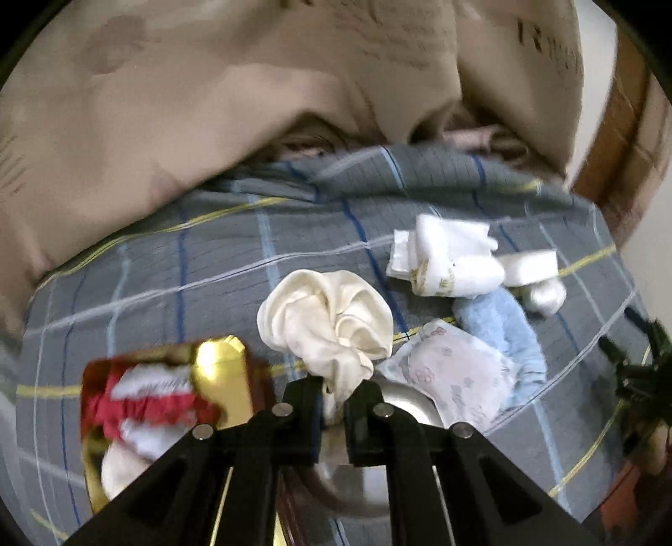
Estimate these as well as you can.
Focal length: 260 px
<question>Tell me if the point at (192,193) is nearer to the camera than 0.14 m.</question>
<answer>No</answer>
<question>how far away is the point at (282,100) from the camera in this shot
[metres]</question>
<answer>0.246 m</answer>
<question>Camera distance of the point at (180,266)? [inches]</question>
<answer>10.9 in</answer>
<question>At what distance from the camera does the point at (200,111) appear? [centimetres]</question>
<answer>22.1 cm</answer>
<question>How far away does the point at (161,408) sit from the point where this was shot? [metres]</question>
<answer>0.156 m</answer>
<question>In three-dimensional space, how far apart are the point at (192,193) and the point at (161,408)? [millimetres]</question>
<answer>269 mm</answer>
